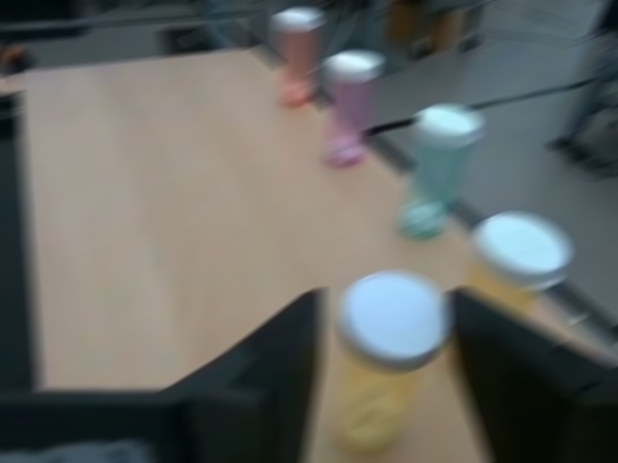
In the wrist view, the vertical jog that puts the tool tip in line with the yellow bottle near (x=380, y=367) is 1.0 centimetres down.
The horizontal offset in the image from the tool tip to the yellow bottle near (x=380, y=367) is 0.2 centimetres to the left.
